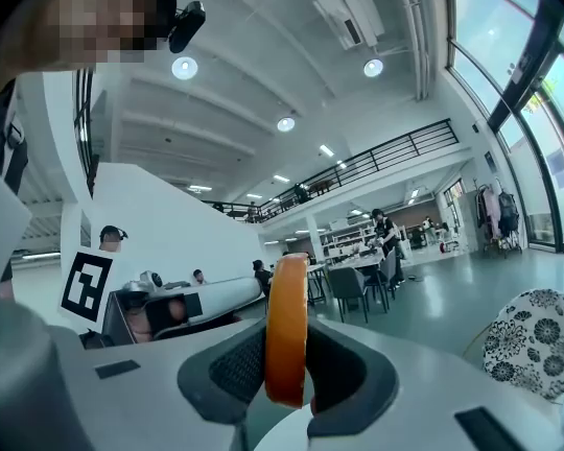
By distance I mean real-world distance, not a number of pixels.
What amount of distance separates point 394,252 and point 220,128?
254.24 inches

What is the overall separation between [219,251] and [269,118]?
4.965 metres

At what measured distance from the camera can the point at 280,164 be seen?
652.1 cm

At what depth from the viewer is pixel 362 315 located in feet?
6.010

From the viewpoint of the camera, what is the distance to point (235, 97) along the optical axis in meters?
4.213

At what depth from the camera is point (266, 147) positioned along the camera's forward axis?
6579 mm

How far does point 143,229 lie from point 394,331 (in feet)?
13.081

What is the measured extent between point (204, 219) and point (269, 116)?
4.407 m

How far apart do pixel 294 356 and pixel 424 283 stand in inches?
132.49

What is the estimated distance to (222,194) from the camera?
8558 mm

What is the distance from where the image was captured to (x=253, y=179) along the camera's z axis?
7271 millimetres

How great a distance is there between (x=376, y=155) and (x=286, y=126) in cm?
280.3

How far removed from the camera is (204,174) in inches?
284.20

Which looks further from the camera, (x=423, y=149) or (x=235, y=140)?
(x=235, y=140)

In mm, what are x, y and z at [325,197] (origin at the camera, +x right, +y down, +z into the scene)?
(1364, -890, 4889)

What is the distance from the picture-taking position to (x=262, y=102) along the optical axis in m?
4.621

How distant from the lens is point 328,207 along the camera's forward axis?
4.902 metres

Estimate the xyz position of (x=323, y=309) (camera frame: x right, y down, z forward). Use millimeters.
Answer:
(718, 1465, 2476)

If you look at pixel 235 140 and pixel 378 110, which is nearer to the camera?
pixel 378 110

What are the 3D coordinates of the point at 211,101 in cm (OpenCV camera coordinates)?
(-213.8, -377.5, 399.1)

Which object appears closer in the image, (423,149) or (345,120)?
(423,149)
